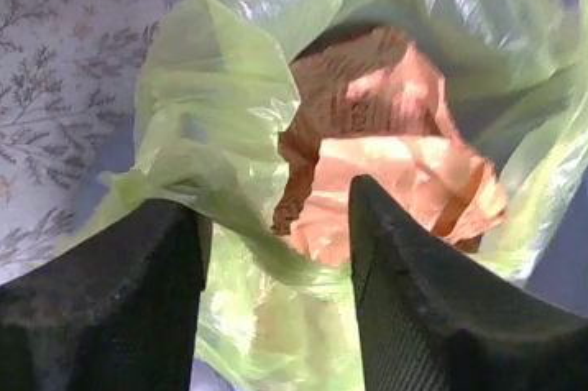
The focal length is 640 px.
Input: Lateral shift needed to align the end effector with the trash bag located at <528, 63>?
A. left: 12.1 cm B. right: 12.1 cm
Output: B.
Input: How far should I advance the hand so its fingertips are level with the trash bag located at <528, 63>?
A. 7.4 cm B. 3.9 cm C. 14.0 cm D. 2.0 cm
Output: C.
